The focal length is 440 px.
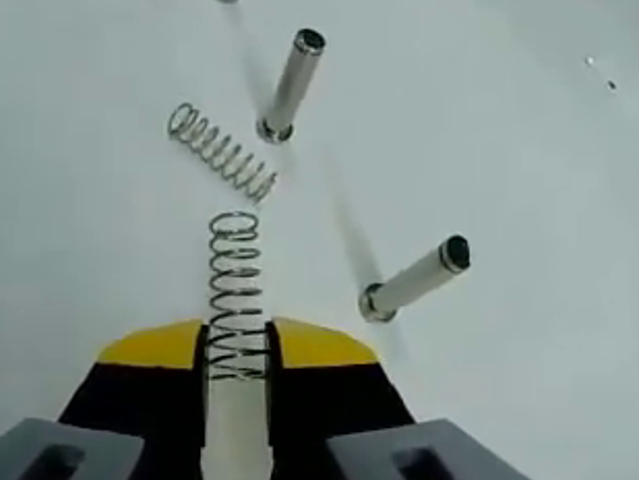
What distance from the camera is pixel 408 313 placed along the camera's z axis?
7.25 inches

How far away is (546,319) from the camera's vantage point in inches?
8.26

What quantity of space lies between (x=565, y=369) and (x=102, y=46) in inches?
11.63

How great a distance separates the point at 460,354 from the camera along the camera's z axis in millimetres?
185

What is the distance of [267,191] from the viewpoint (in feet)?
0.599

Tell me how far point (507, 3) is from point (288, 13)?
0.253 m

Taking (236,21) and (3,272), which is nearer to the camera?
(3,272)

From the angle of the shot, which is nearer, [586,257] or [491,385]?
[491,385]

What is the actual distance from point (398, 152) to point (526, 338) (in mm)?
117

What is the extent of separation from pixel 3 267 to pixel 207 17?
0.564 feet

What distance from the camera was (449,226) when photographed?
21.1 centimetres

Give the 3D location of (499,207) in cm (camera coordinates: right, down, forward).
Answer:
(10.0, -1.3, 22.8)

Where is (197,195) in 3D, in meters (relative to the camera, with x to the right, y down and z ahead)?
(-0.049, -0.018, 0.173)

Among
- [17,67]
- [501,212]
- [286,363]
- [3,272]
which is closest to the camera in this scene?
[286,363]

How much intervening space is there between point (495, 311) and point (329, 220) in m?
0.094

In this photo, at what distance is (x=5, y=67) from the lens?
0.160m

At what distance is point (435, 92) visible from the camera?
250 millimetres

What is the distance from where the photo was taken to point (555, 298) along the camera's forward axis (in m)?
0.218

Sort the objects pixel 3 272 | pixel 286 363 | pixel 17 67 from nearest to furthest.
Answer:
pixel 286 363, pixel 3 272, pixel 17 67

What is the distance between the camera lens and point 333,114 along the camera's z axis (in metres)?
0.215

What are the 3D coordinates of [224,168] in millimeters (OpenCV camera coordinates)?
(-40, -30, 181)

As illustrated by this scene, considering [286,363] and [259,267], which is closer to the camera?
[286,363]

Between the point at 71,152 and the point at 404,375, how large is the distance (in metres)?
0.166
